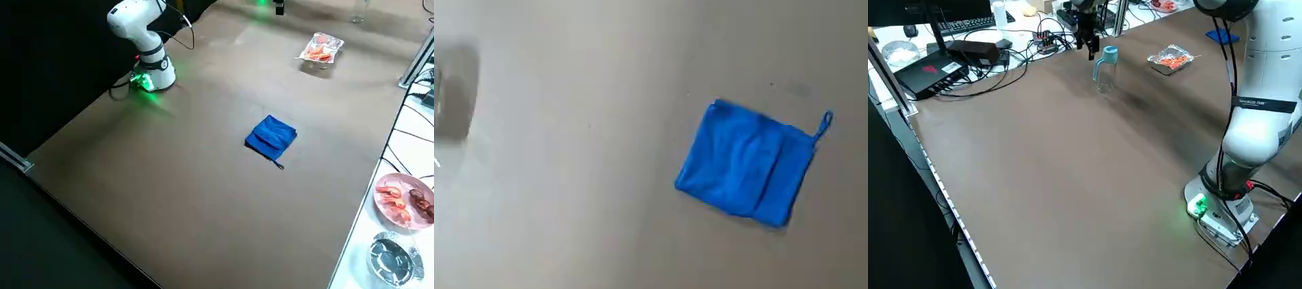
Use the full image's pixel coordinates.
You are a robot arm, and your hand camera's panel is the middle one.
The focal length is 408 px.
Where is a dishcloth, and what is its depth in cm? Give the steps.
Pixel: (750, 164)
Edge pixels: (698, 128), (804, 174)
Apparent size = √((804 - 698)² + (174 - 128)²) = 116 px
Actual size ≈ 17.1 cm
Depth = focal length · actual size / apparent size = 408 · 17.1 / 116 = 60.1 cm
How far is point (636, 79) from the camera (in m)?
0.60
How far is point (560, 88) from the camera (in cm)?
60.6
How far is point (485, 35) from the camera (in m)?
0.60
